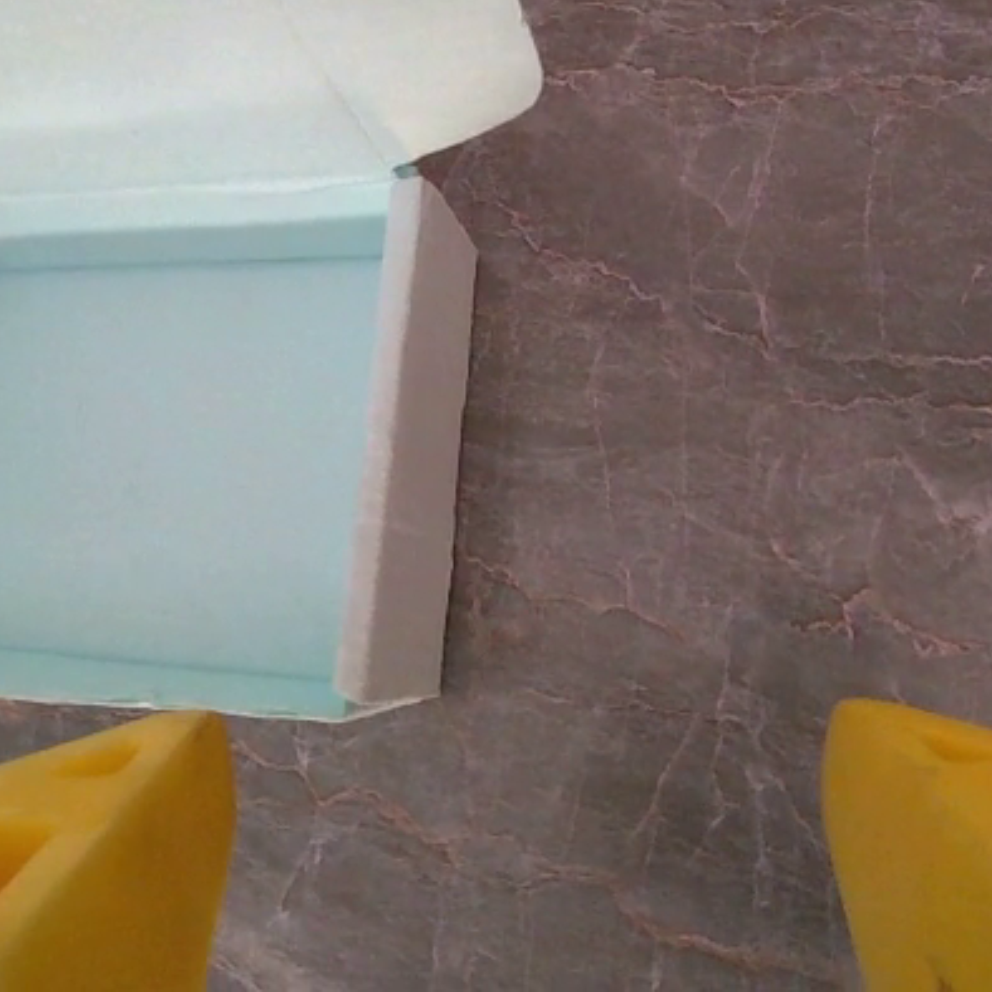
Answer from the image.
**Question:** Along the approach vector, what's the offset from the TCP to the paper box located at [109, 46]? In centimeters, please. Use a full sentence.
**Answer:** The along-axis distance from the fingertips to the paper box located at [109, 46] works out to 10.3 cm.

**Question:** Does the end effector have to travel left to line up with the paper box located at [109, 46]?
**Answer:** yes

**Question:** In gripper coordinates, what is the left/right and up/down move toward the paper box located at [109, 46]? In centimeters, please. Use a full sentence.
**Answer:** Move the gripper 6.9 cm to the left and 5.1 cm up.

